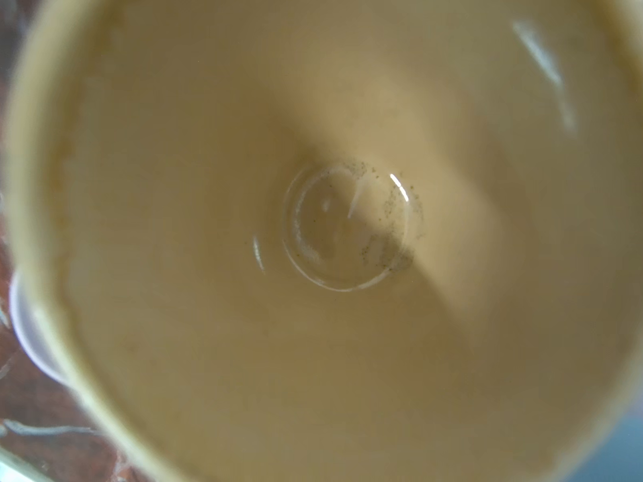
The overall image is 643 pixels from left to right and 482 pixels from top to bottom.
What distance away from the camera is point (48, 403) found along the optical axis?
14.1 cm

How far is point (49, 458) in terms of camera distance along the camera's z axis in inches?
5.60

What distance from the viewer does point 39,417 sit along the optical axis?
14.2cm

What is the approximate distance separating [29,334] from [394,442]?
161mm

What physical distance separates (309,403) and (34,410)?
17.4 centimetres

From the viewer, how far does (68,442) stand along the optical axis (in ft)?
0.46

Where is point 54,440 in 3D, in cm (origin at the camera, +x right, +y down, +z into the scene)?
(-13.3, 9.3, 14.2)

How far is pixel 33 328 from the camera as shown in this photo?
127mm

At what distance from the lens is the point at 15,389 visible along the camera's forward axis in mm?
143

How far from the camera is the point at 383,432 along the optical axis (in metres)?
0.05

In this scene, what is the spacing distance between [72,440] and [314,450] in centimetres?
16.5

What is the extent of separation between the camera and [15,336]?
0.465 ft

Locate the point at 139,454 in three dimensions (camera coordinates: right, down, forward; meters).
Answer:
(-0.024, 0.026, 0.037)

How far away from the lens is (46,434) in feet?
0.47

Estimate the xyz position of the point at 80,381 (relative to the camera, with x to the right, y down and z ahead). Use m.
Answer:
(-0.032, 0.018, 0.038)
